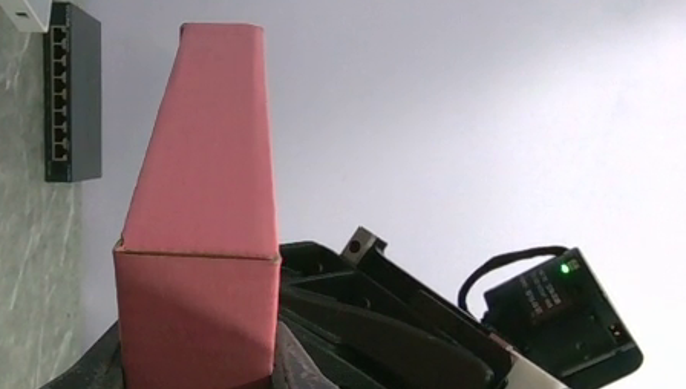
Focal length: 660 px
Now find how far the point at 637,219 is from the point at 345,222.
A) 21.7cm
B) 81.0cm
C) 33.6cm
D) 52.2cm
C)
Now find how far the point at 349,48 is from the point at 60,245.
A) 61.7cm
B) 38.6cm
B)
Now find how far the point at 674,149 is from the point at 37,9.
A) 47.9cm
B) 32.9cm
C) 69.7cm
C)
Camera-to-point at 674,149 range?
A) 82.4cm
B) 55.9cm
A)
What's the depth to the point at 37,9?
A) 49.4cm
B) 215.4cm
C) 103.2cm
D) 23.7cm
A)
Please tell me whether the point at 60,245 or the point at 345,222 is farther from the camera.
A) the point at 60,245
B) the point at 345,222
B)
